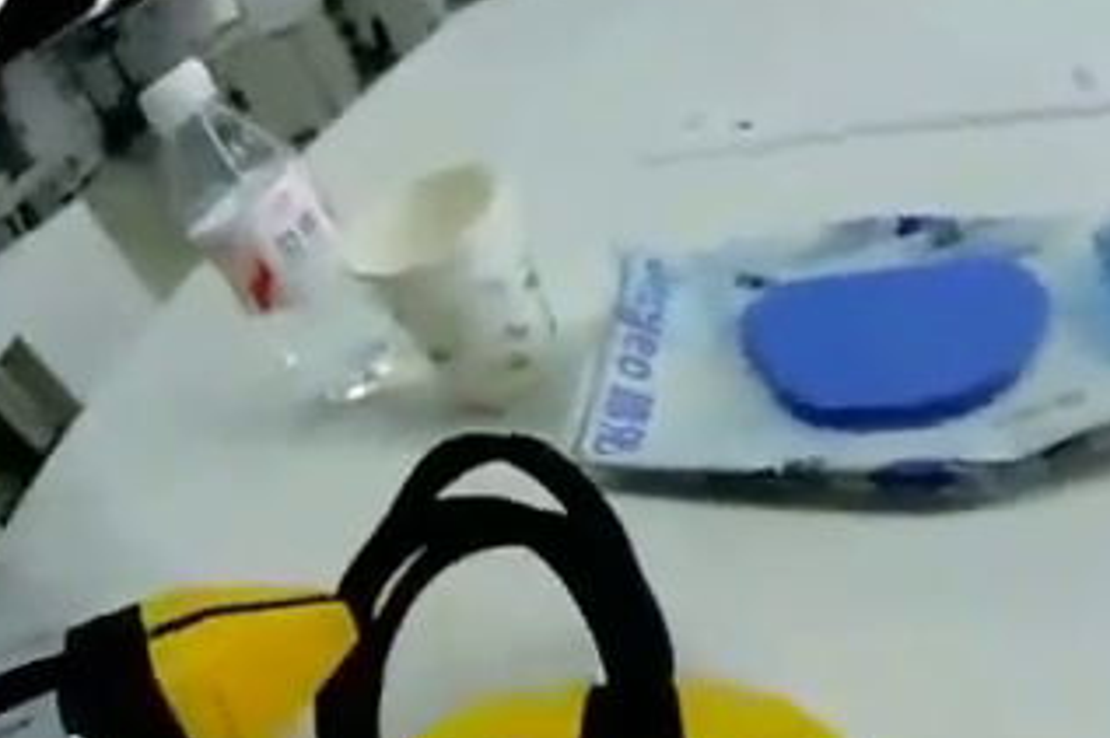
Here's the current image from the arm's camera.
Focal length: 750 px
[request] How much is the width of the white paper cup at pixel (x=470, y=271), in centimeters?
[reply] around 5.5 centimeters
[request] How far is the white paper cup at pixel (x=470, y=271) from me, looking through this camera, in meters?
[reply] around 0.253 meters
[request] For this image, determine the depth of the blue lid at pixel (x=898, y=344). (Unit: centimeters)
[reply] around 23.1 centimeters
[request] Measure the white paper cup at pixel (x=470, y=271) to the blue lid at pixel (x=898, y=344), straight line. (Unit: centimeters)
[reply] around 14.6 centimeters
